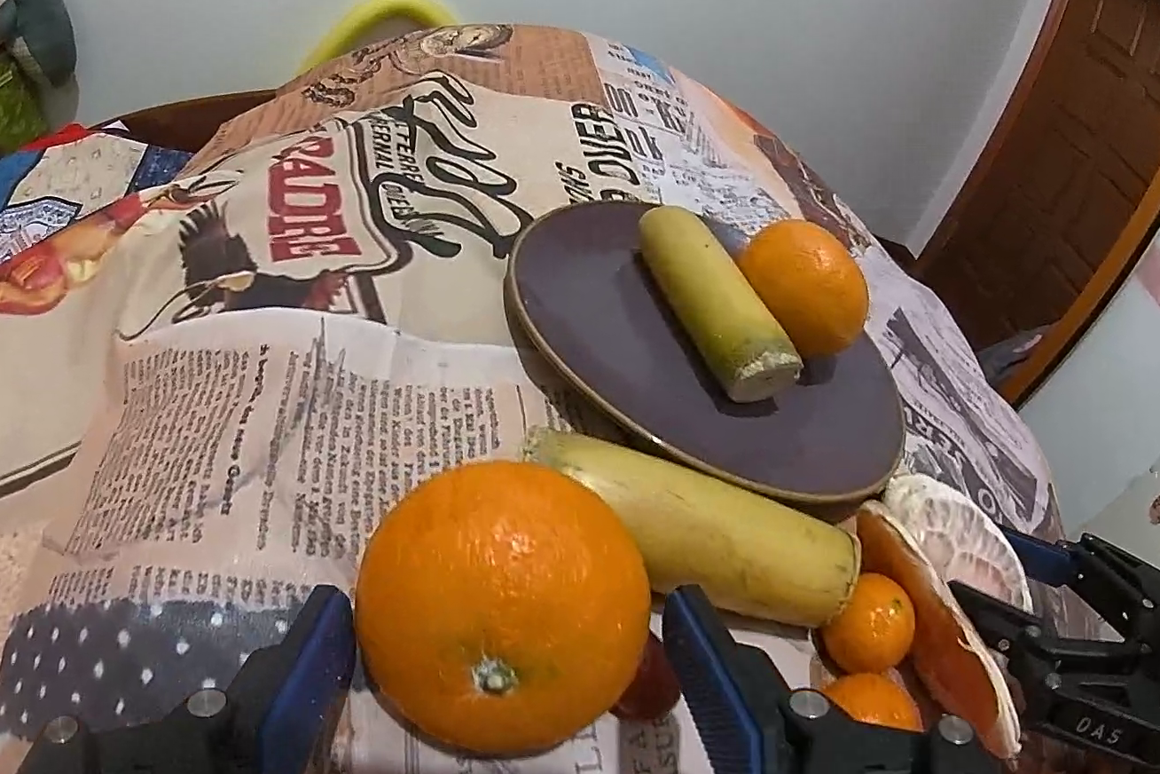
To fit around the orange near (501, 584), the fingers should spread 58 mm.
Looking at the orange near (501, 584) and the dark purple plate, the camera sits closer to the orange.
